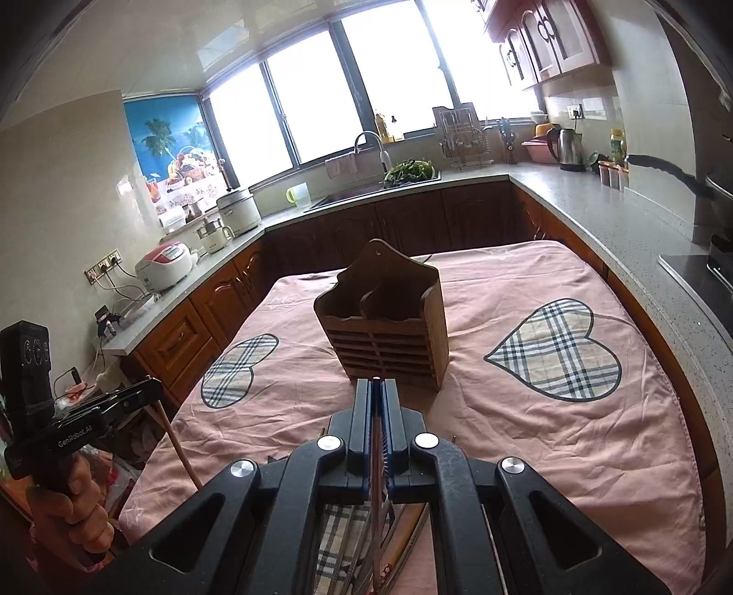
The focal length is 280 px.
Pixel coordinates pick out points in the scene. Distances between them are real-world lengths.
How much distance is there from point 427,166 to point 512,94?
0.976m

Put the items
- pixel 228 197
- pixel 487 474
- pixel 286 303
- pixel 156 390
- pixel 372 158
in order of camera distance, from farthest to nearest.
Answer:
pixel 372 158
pixel 228 197
pixel 286 303
pixel 156 390
pixel 487 474

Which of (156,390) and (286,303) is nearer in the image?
(156,390)

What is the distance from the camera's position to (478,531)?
0.041 m

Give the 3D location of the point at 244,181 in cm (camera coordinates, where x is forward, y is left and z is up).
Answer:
(221.0, 117.8, 123.1)

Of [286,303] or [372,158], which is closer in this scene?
[286,303]

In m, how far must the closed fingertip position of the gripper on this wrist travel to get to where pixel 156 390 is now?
0.192

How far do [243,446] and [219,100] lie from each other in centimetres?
282.9

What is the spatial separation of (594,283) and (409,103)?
190.1cm

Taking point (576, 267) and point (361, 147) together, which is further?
point (361, 147)

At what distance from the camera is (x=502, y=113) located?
145.4cm

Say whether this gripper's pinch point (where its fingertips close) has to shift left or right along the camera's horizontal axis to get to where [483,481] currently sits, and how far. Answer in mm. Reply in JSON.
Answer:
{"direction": "right", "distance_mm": 28}

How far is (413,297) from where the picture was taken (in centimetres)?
34.7

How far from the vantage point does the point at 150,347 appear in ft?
2.829

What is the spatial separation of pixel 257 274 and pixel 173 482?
1.381 metres

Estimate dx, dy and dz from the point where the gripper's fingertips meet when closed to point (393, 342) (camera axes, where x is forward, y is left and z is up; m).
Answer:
(0.203, -0.024, 0.003)

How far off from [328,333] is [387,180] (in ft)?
4.669

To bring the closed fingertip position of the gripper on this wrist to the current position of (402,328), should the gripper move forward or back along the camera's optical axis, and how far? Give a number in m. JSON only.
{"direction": "forward", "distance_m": 0.186}

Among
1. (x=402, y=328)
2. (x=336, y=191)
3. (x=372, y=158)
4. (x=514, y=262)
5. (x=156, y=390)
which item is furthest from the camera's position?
(x=336, y=191)

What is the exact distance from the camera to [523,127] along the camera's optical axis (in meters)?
1.318

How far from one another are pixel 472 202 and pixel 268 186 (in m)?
1.634

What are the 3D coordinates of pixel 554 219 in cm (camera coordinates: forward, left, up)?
(70.0, -55.7, 29.0)

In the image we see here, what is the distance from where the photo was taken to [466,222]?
1.334 m

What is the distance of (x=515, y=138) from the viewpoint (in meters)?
1.330

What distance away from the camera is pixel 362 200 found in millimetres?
1393

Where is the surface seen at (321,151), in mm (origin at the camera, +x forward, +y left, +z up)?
(1964, 404, 1303)

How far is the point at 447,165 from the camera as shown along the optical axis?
1.598m
